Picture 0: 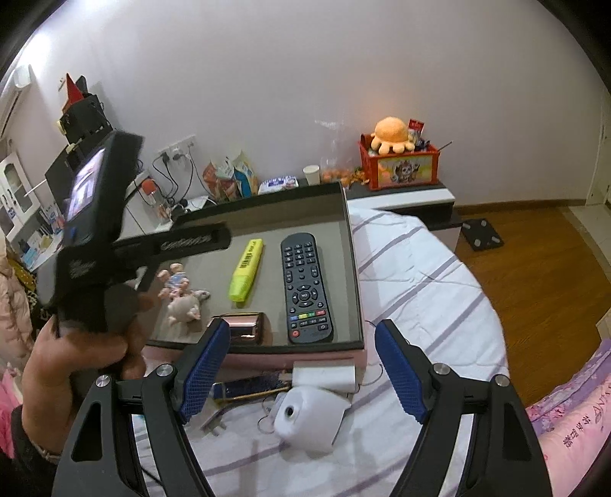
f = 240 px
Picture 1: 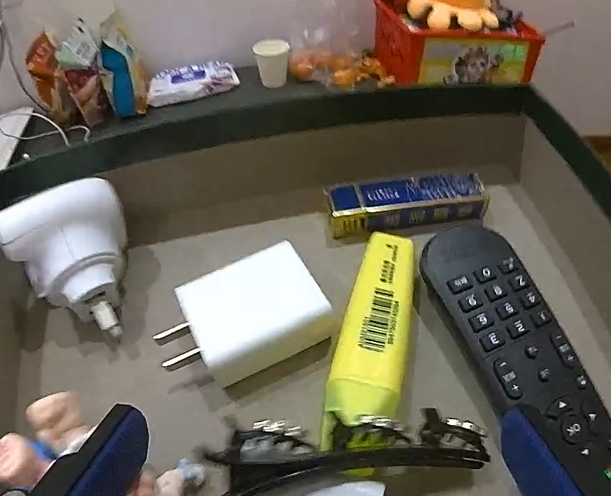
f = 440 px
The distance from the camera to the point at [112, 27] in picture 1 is 754 mm.
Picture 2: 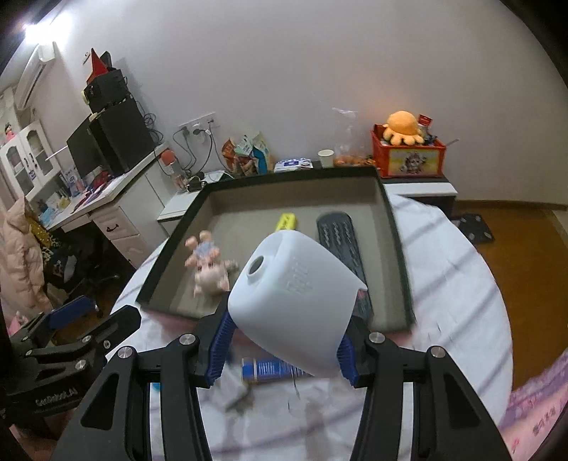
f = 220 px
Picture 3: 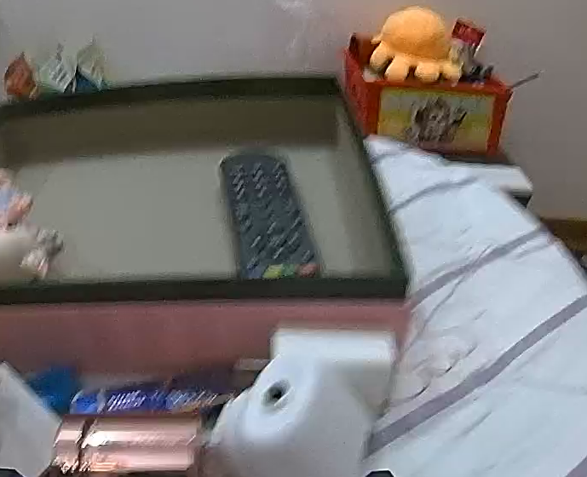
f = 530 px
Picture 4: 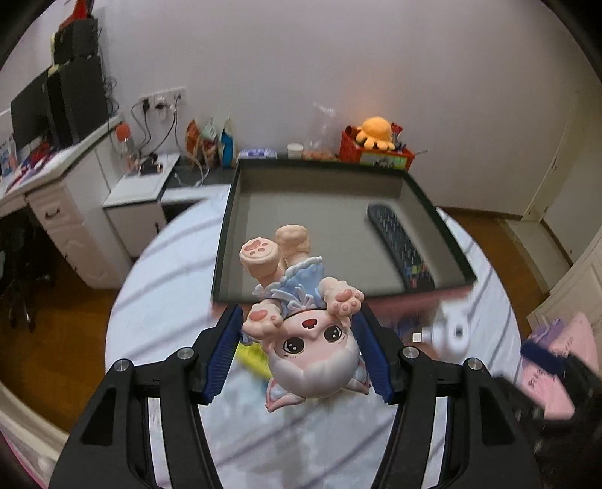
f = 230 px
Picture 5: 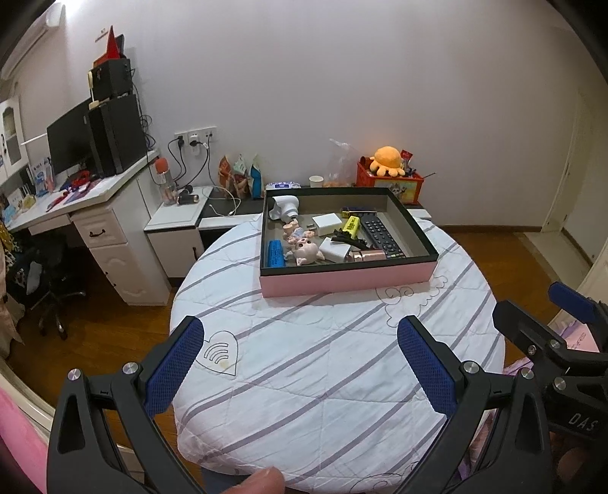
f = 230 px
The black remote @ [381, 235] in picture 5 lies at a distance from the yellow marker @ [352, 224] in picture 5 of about 64 mm.
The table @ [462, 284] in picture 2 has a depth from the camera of 184 mm.
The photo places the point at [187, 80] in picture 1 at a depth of 878 mm.
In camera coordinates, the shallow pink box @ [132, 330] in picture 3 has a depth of 217 mm.
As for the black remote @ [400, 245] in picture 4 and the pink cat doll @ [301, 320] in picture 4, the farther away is the black remote.
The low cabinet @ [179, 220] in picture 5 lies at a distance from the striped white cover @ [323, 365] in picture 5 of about 1012 mm.
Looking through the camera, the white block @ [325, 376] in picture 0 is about 168 mm away.
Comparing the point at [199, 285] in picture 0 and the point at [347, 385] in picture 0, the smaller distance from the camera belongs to the point at [347, 385] in picture 0.
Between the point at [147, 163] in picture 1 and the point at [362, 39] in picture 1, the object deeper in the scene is the point at [362, 39] in picture 1.
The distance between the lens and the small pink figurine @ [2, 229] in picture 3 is 268 mm.
